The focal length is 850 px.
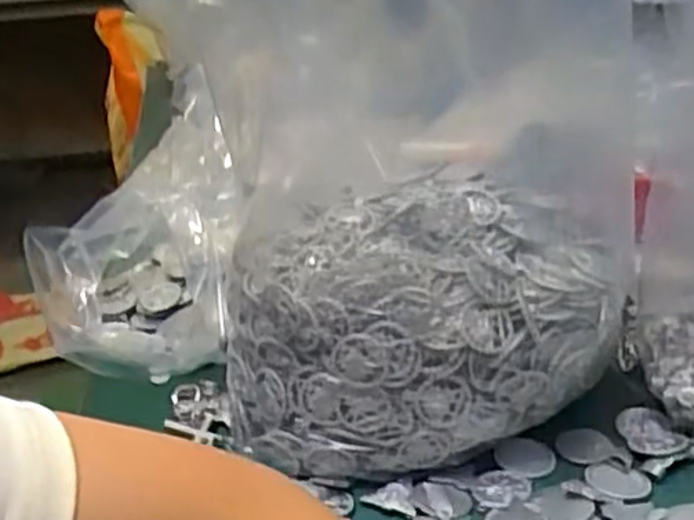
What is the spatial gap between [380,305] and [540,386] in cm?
11.4

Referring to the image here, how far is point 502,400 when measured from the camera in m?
0.52

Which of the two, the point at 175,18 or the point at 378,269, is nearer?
the point at 378,269

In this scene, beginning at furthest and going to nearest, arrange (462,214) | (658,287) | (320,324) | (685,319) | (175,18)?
(175,18) > (658,287) > (685,319) > (462,214) > (320,324)

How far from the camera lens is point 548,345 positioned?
51.3 centimetres

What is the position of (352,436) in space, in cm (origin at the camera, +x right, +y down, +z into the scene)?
(0.3, 11.1, 52.7)

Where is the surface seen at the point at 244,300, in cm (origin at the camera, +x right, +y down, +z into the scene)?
(-6.6, 2.6, 54.8)

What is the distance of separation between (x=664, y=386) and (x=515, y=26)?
0.89m

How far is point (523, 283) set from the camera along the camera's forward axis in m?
0.54

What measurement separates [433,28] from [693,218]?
71.0 centimetres

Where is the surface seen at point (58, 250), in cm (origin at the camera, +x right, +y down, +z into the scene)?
(-26.0, -0.9, 75.4)

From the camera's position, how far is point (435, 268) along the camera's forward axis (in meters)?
0.54

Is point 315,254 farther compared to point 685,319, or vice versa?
point 685,319

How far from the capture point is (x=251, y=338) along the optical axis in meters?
0.55

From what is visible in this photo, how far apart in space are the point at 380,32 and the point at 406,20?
0.06 meters

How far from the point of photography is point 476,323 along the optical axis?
0.50 metres

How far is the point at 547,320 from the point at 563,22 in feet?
2.86

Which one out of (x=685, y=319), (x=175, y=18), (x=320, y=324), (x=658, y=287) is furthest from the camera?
(x=175, y=18)

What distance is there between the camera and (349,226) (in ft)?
1.87

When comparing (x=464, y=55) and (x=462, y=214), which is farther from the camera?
(x=464, y=55)

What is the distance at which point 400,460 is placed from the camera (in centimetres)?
53.4

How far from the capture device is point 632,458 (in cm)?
56.5

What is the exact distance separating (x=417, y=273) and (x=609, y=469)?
0.602ft
